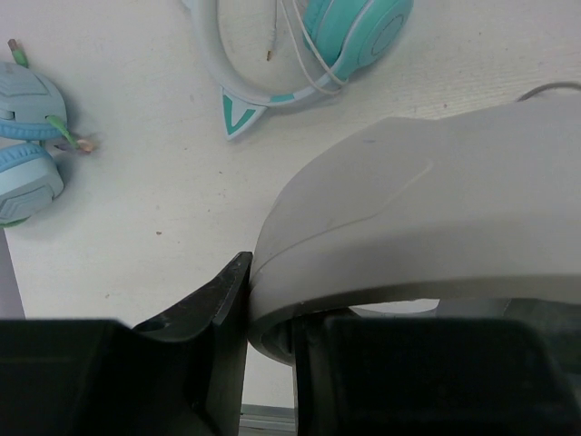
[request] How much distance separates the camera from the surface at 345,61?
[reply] 26.7 cm.
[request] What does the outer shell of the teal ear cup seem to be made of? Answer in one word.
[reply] Plastic
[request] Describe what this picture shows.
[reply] A black gripper holds a curved grey-white band over a pale surface, with a teal and white cat-ear headset at the top and a pair of light blue ear cups on the left.
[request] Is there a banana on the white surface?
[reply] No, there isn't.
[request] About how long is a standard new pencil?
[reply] About 19 centimetres
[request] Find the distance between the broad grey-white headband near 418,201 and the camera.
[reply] 7.0 cm.
